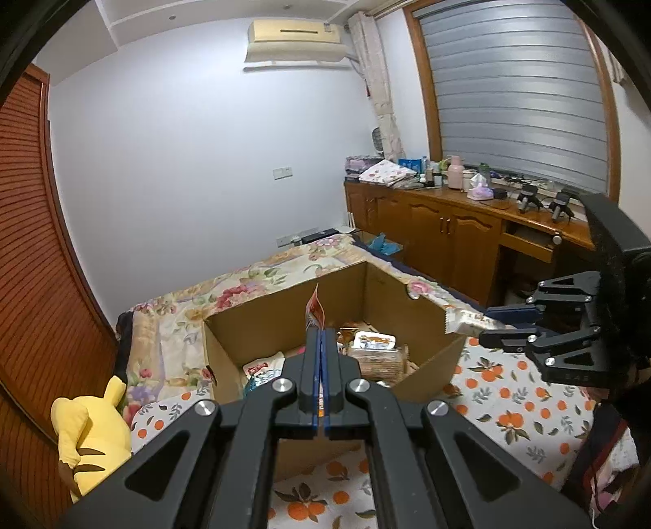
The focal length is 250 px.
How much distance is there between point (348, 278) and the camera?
447 mm

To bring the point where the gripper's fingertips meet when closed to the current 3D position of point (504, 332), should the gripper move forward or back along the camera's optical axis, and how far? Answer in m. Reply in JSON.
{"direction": "forward", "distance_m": 0.027}

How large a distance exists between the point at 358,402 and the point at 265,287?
1.177 m

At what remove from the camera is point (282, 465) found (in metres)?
0.203

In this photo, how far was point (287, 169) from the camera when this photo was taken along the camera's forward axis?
6.573ft

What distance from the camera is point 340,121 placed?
6.672 ft

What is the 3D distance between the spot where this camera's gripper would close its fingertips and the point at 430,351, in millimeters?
268

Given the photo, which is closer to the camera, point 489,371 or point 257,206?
point 489,371

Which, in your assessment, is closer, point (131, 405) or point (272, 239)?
point (131, 405)

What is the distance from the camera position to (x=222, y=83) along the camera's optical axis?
1438 millimetres

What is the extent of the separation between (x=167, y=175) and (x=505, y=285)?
254.9cm

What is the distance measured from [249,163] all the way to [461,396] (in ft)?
6.640

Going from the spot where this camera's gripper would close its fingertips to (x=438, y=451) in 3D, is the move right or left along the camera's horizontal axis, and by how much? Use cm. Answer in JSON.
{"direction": "right", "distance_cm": 3.1}

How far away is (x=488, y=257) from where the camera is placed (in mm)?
1214

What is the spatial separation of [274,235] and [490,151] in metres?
1.888

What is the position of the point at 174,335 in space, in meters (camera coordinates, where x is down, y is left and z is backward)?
(0.279, 0.645, -0.913)

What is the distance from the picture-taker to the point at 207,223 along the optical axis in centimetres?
184.7

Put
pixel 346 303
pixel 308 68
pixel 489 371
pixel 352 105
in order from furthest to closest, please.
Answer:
pixel 352 105, pixel 308 68, pixel 346 303, pixel 489 371

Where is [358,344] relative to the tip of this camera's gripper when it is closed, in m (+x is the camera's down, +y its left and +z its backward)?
(0.089, -0.058, -0.276)

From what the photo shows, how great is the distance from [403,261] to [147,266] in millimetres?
2105

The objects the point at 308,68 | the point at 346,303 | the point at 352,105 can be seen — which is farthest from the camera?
the point at 352,105

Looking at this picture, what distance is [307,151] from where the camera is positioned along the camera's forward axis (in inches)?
79.55

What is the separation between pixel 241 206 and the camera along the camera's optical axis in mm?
1936

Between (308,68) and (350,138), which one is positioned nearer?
(308,68)

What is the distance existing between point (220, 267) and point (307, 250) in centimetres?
95.9

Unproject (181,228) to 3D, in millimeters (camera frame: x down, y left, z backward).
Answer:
(-333, 1137, -1748)

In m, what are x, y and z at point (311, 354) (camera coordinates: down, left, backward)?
(0.034, 0.005, -0.099)
